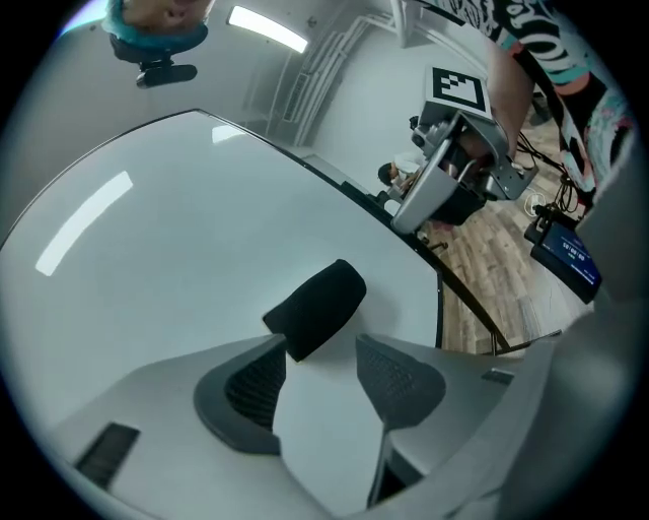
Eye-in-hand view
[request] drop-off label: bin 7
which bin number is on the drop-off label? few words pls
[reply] Bin 7
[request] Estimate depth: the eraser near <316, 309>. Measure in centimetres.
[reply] about 13.2 cm
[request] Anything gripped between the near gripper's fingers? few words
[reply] No, the fingers are apart
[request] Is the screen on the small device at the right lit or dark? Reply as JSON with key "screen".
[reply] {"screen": "lit"}
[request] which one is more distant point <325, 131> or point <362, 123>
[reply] point <325, 131>
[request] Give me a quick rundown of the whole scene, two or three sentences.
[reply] A wrist-style fisheye view looks over a large glossy white surface with a dark block-like item on it, near two grey gripper fingers. At upper right there's another gripper-like device carrying a black-and-white square marker, next to someone in brightly patterned clothing. The room has pale walls, a wood-look floor and bright strip lighting.
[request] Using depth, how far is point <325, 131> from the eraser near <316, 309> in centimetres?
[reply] about 344.3 cm
